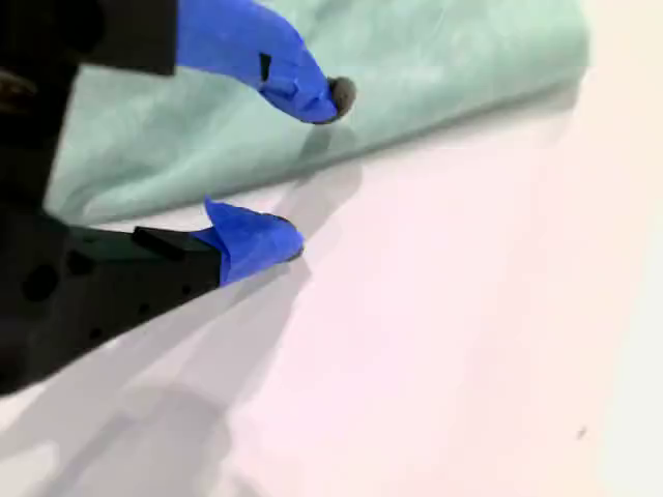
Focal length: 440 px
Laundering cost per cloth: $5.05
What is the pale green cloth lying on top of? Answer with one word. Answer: Table
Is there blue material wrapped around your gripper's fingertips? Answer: Yes, on both fingertips.
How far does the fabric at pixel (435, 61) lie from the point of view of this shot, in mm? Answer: 161
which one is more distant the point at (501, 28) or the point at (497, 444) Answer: point at (501, 28)
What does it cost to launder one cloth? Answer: Laundering one cloth costs $5.05.
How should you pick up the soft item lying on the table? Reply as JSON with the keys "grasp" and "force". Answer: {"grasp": "pinch a fold or edge of the cloth between the fingertips", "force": "gentle but firm enough that it does not slip"}
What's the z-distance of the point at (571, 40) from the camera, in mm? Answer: 153
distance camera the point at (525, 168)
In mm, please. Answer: 154
